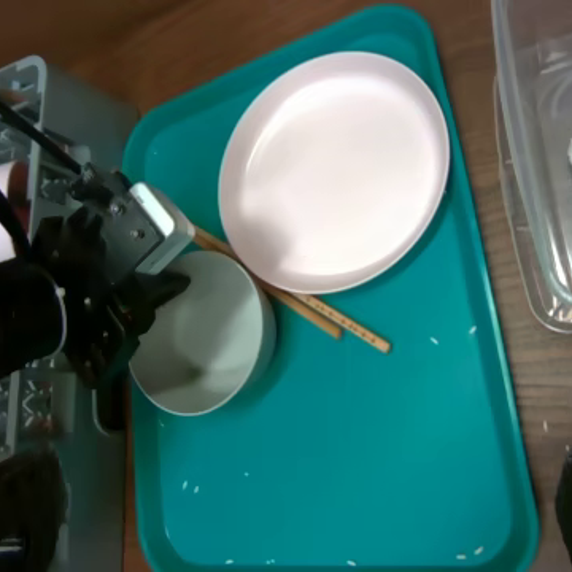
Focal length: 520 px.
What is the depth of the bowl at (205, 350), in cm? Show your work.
Physical span ≈ 12.3 cm
Edges: (179, 414), (237, 265)
Apparent span = √((237 - 179)² + (414 - 265)²) = 160 px
Distance = focal length · physical span / apparent span = 520 · 12.3 / 160 = 40.0 cm
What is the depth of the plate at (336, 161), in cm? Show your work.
Physical span ≈ 18.3 cm
Edges: (334, 54), (334, 291)
Apparent span = 291 - 54 = 237 px
Distance = focal length · physical span / apparent span = 520 · 18.3 / 237 = 40.2 cm
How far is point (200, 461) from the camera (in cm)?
41.4
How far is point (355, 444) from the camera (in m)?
0.358
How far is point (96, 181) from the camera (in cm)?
30.9
